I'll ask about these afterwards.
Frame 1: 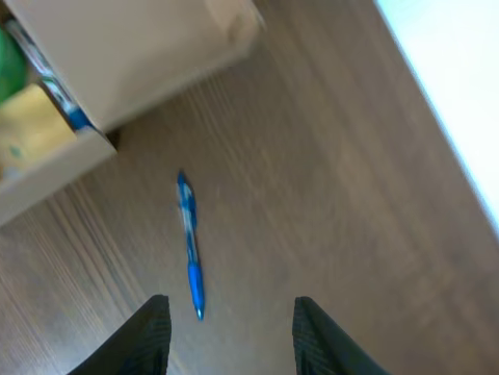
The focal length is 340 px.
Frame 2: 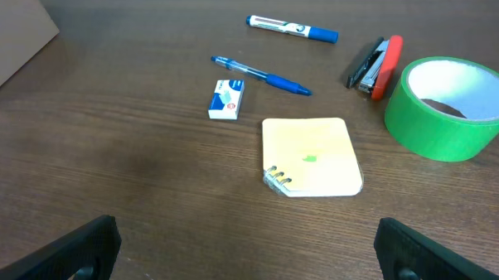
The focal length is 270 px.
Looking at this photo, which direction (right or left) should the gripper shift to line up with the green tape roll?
right

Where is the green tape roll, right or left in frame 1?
left

